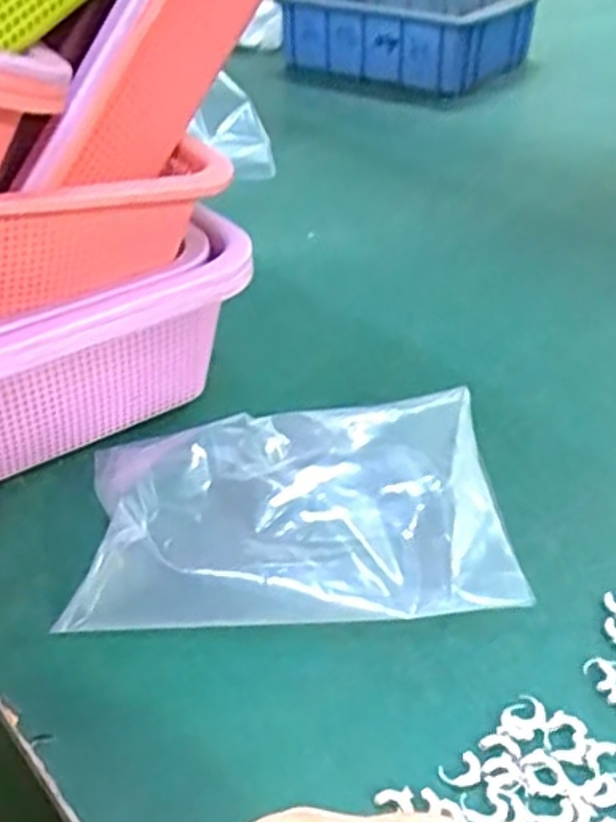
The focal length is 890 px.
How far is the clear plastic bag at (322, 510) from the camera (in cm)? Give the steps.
Opposite edges: (52, 629), (524, 575)
Actual size ≈ 21.7 cm
Size in the image = √((524 - 52)² + (629 - 575)²) = 475 px
Depth = focal length · actual size / size in the image = 890 · 21.7 / 475 = 40.7 cm
